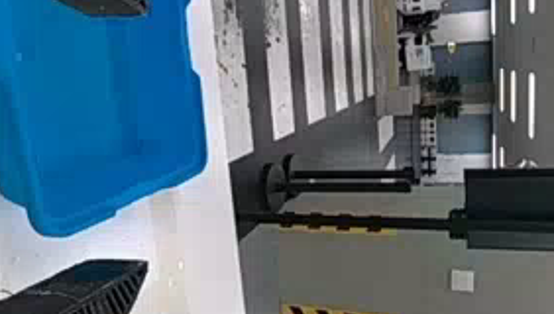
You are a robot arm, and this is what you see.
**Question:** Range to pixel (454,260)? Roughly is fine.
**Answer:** 2.4m

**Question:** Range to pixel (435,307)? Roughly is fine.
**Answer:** 2.5m

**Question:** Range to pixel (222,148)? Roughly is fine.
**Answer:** 0.7m

